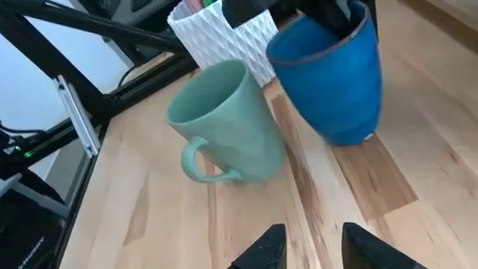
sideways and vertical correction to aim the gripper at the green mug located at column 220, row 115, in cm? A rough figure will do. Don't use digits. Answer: six centimetres left; one centimetre up
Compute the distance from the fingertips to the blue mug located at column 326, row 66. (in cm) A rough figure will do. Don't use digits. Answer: sixteen centimetres
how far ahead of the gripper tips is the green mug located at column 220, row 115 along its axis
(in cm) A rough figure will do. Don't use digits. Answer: eighteen centimetres
